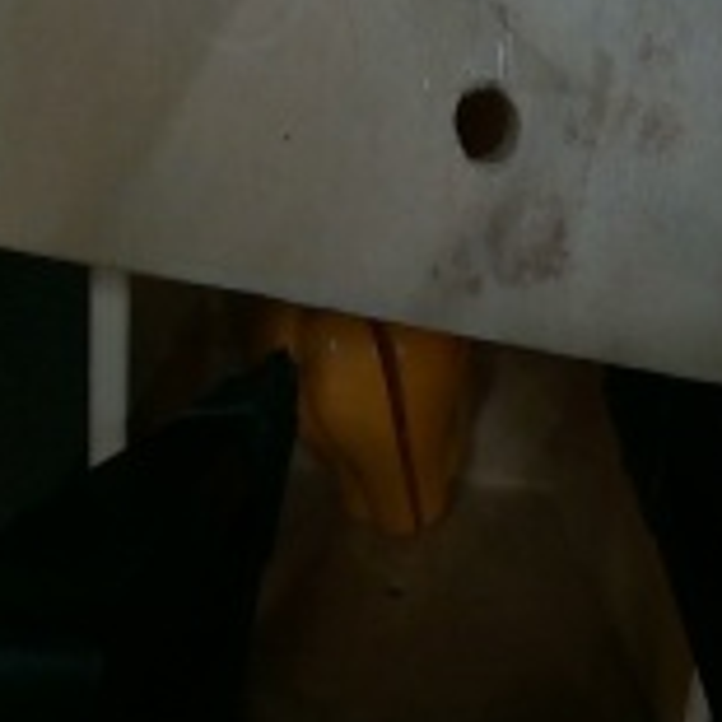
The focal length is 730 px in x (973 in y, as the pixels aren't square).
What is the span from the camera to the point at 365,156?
3.83 inches

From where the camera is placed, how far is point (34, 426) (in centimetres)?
21.4

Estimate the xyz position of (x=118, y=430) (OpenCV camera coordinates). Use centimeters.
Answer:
(-3.6, 0.8, 11.3)

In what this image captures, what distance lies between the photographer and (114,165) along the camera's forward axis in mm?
97

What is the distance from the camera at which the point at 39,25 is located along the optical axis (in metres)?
0.09

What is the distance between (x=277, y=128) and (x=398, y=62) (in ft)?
0.06

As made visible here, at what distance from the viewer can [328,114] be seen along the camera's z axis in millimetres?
96

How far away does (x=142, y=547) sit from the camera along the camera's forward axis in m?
0.08

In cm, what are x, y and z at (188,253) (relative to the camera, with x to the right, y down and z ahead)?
(-2.3, -1.1, 10.0)

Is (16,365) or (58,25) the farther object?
(16,365)

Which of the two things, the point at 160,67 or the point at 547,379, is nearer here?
the point at 160,67

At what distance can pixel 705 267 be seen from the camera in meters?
0.10

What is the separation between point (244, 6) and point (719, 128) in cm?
6.5

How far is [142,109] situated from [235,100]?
0.01 metres

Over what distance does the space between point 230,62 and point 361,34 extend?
0.02 meters

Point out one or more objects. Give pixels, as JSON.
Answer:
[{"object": "tan wooden handle", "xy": [388, 421]}]

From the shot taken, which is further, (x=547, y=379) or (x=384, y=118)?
(x=547, y=379)

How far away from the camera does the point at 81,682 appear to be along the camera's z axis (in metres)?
0.07
